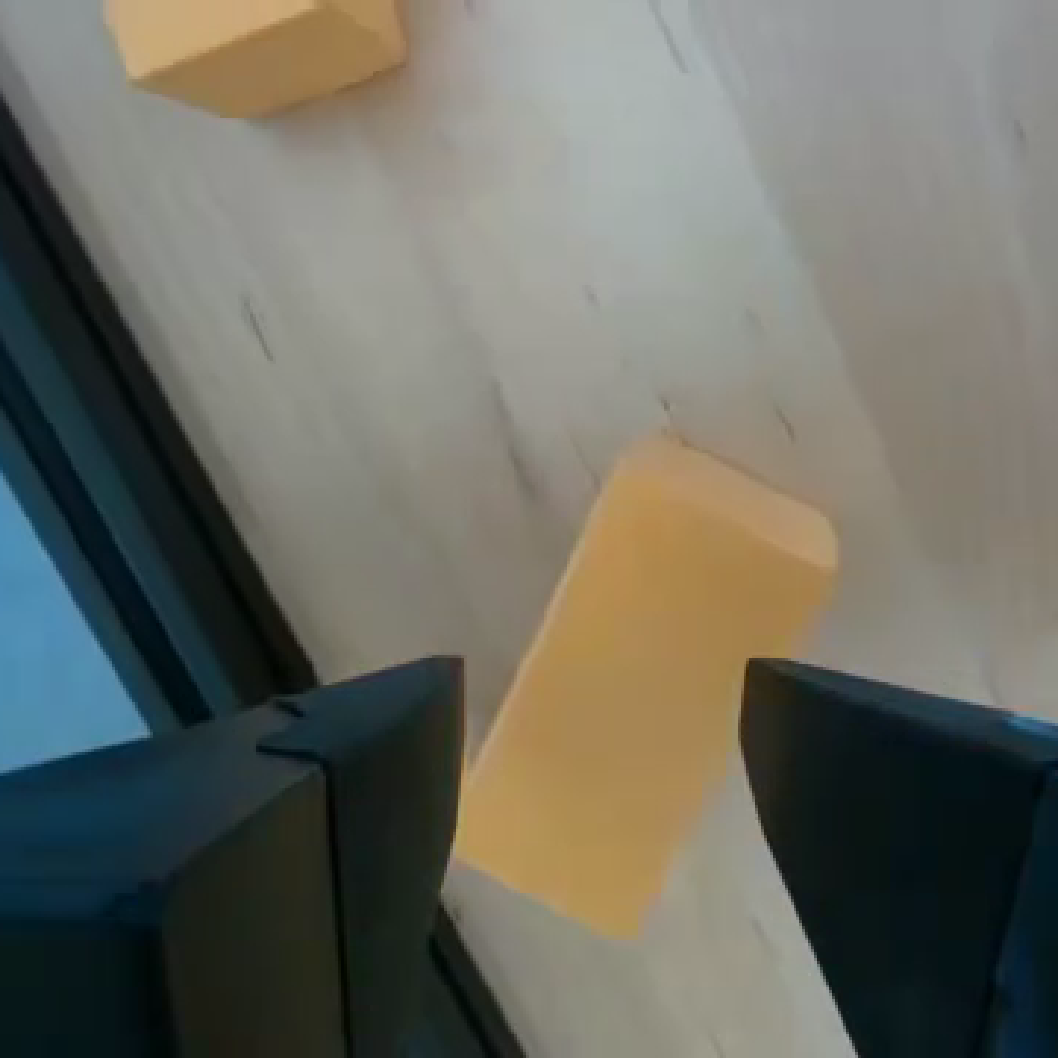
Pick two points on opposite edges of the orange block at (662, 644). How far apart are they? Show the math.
Physical size ≈ 6.8 cm
Edge pixels: (532, 898), (749, 477)
Apparent size = √((749 − 532)² + (898 − 477)²) = 474 px
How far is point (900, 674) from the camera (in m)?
0.143
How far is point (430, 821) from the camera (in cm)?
9.0
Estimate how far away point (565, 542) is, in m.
0.156
